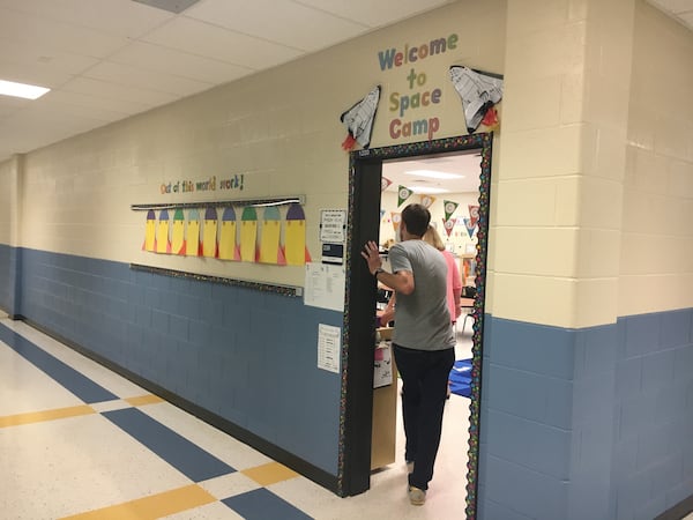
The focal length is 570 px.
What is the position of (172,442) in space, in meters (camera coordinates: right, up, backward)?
(-1.20, -1.26, -3.94)

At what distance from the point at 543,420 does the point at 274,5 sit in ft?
7.29

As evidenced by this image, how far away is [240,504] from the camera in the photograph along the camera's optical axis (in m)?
3.07

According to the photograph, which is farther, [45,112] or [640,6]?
[45,112]

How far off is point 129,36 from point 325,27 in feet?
3.83

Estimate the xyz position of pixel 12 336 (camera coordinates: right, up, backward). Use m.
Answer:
(-4.30, -0.99, -7.34)

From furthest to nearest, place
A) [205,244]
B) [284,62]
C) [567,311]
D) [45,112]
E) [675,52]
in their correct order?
[45,112] → [205,244] → [284,62] → [675,52] → [567,311]

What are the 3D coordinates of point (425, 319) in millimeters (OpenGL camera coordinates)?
(436, -328, -3145)

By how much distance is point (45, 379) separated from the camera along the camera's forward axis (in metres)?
5.41

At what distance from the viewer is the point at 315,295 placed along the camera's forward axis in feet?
11.2

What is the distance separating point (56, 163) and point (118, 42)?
475 centimetres

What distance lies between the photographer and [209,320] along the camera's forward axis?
4332 millimetres

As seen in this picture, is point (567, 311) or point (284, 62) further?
point (284, 62)

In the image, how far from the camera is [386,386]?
358 cm

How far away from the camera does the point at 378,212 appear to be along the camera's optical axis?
10.6 feet

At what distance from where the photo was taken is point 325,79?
11.0ft

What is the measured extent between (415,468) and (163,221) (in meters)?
3.03

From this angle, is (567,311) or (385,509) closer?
(567,311)

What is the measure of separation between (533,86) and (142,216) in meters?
4.06

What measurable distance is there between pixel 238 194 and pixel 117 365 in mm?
2719

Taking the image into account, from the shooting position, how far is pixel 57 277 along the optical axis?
738 cm

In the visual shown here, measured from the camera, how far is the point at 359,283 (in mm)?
3195

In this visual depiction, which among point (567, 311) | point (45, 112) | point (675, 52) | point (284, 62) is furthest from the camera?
point (45, 112)
